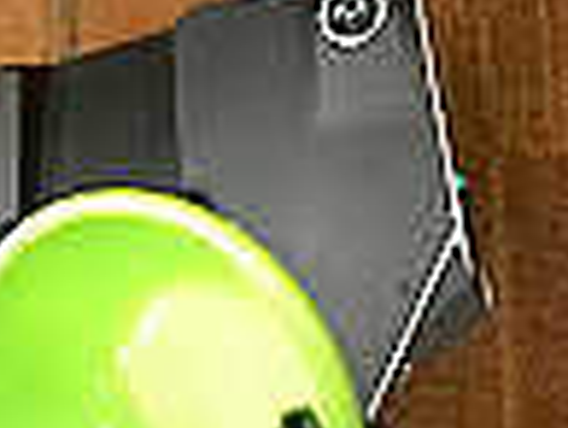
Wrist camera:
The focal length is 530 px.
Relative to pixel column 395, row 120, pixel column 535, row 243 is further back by 23.0 centimeters.
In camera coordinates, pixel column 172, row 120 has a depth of 51.3 centimeters.
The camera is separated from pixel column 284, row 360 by 16.3 centimeters.
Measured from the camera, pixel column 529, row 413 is 65.2 centimeters away.
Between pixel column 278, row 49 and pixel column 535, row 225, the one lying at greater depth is pixel column 535, row 225.
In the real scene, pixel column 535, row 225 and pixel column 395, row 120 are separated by 32.4 centimeters, point to point.
